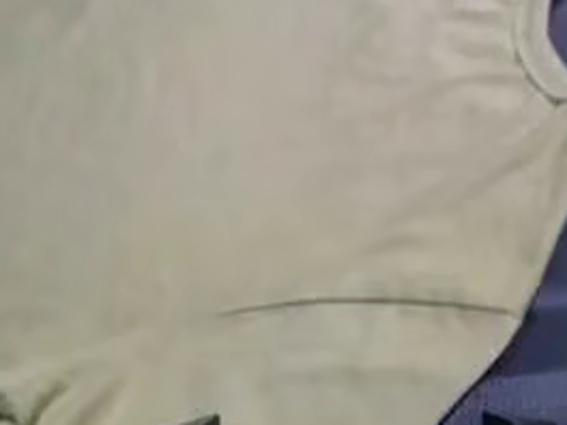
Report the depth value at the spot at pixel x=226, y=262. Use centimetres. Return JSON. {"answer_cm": 31.7}
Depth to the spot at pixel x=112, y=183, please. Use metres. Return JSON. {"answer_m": 0.379}
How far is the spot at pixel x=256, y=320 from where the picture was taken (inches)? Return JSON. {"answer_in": 11.4}
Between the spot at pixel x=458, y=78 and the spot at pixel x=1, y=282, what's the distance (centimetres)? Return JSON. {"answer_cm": 25.5}
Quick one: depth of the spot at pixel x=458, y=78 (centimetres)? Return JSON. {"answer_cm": 38.1}
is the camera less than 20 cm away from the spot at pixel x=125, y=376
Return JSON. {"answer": false}
